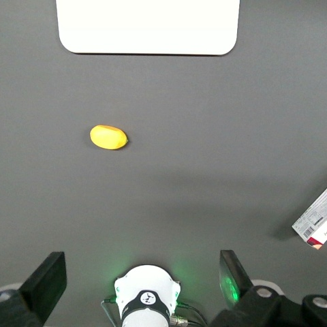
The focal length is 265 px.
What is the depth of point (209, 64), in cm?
56.2
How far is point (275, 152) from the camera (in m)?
0.62
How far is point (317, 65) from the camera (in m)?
0.56
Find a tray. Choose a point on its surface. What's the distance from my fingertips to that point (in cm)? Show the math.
Where the fingertips would meet: pixel (140, 251), depth ≈ 16.3 cm
Tray: pixel (147, 27), depth ≈ 54.0 cm
Forward = object depth - fingertip depth = 54.0 - 16.3 = 37.7 cm
Right of the fingertips ≈ -1.2 cm
Down from the fingertips ≈ -33.9 cm
Distance = sqrt(forward^2 + right^2 + down^2) = sqrt(37.7^2 + (-1.2)^2 + (-33.9)^2) = 50.7 cm
